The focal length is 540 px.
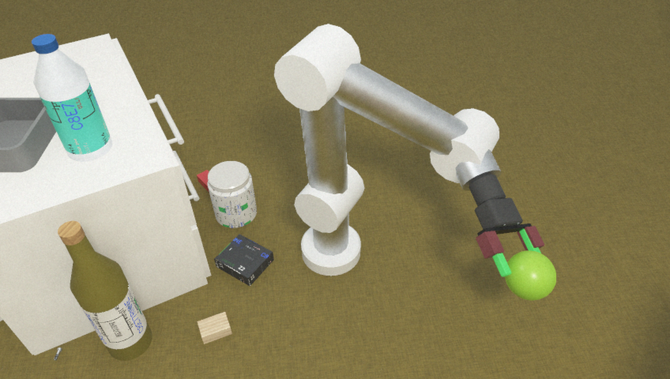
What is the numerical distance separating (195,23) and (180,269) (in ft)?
3.488

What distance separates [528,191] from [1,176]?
1012mm

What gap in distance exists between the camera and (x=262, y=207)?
1177mm

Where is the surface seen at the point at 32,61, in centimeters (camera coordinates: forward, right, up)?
(103.5, -58.0, 24.5)

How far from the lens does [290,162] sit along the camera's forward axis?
1280 millimetres

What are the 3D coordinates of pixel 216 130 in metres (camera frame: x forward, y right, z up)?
(1.367, -0.301, 0.149)

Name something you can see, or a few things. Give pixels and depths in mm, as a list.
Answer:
- block [214, 328]: 942 mm
- jar [231, 194]: 1063 mm
- bottle [105, 297]: 801 mm

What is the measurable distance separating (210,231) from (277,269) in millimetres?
178

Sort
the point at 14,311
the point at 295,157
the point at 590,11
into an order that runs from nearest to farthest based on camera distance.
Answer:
the point at 14,311 → the point at 295,157 → the point at 590,11

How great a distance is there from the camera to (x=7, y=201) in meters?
0.771

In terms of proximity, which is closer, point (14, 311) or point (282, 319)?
point (14, 311)

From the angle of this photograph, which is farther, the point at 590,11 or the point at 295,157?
the point at 590,11

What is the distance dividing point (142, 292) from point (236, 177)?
0.912 ft

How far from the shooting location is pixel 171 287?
0.991 metres

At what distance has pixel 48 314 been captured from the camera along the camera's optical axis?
0.889 meters

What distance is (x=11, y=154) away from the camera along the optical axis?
78.9cm

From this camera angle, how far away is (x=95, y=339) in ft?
3.128

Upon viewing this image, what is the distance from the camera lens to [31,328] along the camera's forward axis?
0.889 meters
